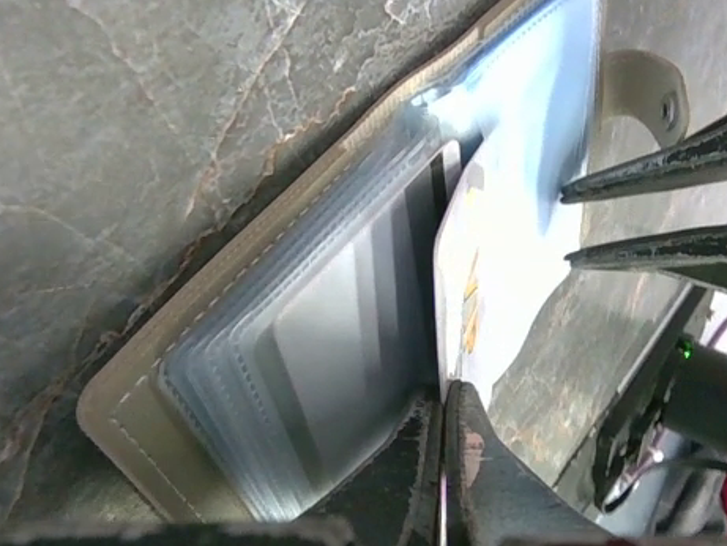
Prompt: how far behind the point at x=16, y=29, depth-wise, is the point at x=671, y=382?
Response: 333 mm

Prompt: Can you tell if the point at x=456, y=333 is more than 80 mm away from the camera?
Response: Yes

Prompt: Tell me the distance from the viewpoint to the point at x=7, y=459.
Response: 92 mm

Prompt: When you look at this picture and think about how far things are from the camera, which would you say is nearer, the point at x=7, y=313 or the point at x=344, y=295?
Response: The point at x=7, y=313

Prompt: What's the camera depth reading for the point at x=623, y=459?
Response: 391 mm

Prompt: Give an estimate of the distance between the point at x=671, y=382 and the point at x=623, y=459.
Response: 62 mm

